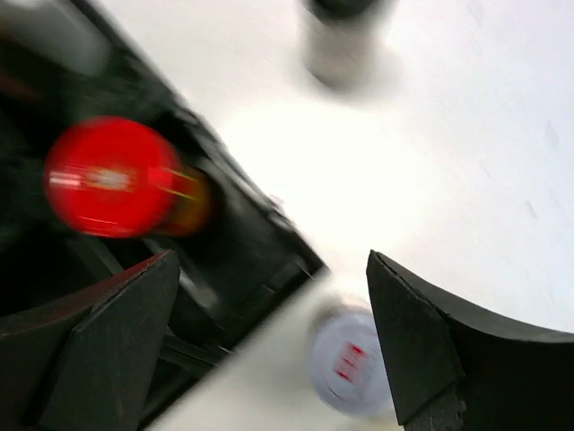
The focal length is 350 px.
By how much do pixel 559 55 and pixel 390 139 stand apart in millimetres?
163

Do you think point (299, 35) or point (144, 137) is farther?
point (299, 35)

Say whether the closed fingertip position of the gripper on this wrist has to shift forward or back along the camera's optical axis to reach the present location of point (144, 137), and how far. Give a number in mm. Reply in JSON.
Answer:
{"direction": "forward", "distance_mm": 36}

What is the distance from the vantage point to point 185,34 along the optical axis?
1.076 ft

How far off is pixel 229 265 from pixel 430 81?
0.24 metres

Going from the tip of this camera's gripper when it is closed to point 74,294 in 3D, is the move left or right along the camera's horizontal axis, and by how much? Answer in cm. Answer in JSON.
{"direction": "left", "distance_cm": 5.2}

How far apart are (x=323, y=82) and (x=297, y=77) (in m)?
0.02

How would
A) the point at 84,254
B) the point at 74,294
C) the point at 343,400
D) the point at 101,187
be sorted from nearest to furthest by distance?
the point at 74,294 < the point at 101,187 < the point at 343,400 < the point at 84,254

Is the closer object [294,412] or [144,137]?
[144,137]

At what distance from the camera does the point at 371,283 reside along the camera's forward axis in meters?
0.14

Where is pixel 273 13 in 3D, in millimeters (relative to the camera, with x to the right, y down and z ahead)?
(-13, -192, 323)

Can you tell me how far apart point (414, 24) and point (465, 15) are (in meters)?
0.05

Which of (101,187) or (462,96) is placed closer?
(101,187)

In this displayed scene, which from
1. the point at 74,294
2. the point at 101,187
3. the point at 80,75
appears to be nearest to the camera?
the point at 74,294

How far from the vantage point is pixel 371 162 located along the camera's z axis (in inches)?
12.21

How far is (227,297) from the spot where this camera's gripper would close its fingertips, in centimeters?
16.6

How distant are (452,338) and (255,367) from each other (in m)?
0.26

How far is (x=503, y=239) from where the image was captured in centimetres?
29.8

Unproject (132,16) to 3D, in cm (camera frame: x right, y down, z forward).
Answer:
(-14.8, -19.5, 33.2)

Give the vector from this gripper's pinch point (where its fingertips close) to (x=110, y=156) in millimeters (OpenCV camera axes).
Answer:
(-87, -50, 35)

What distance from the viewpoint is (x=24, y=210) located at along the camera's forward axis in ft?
0.81

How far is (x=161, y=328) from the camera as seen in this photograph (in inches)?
5.14

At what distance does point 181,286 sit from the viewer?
31.0 centimetres

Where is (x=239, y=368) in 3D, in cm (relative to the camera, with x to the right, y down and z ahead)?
(-4.2, 12.9, 30.7)

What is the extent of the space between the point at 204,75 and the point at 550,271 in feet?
1.15

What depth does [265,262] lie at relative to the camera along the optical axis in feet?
0.99

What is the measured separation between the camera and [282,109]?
0.32 meters
